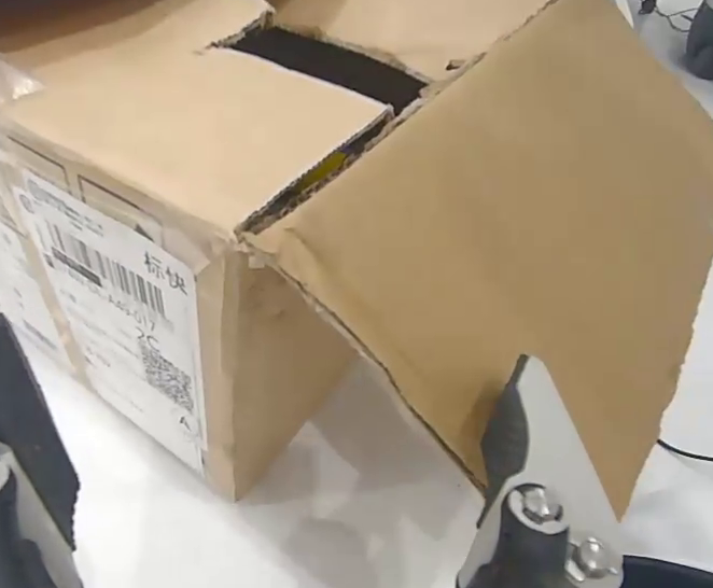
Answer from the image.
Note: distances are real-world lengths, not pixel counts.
Point (x=225, y=381) lies at a distance from point (x=75, y=245) of about 7 cm.
In camera coordinates, point (x=106, y=46) has a depth of 17 cm.
By my estimate, point (x=78, y=123) is 14 cm from the camera.
Point (x=673, y=18) is at a depth of 293 cm.
